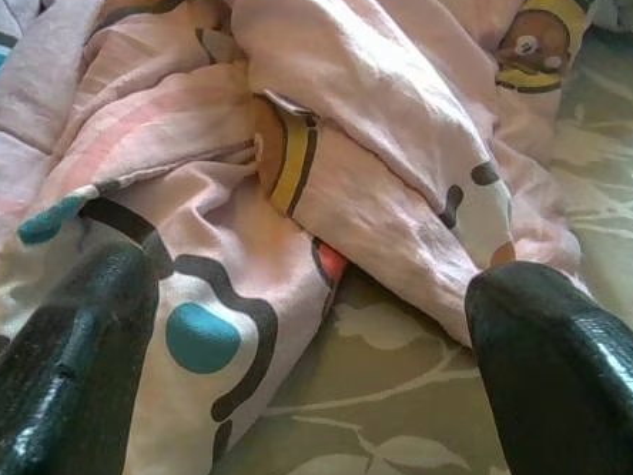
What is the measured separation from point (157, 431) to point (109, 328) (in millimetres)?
146

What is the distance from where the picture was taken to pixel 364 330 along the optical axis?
0.268 meters

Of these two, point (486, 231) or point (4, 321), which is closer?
point (4, 321)

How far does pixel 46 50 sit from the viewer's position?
29.1cm

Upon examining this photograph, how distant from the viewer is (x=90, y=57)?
0.958 feet

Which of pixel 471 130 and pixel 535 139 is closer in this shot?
pixel 471 130

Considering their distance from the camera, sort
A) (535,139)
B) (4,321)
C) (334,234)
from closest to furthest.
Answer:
(4,321), (334,234), (535,139)

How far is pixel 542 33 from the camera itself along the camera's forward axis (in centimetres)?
35.4

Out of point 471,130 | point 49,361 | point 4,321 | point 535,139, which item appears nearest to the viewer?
point 49,361

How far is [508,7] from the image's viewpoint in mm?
353

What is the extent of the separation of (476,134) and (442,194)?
3.6 cm

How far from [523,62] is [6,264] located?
0.308m

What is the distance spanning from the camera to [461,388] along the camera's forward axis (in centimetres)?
26.4

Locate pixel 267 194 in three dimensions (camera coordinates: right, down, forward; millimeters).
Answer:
(-23, -20, 264)

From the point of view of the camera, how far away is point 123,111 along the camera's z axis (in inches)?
9.91

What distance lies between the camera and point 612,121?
1.300ft

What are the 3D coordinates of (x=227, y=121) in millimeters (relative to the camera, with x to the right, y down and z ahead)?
(-43, -55, 270)

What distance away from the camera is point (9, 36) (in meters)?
0.298

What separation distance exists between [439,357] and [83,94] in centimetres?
21.3

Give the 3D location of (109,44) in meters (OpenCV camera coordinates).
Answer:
(-0.106, -0.099, 0.286)

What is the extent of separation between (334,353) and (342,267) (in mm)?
40

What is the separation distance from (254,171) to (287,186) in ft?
0.077
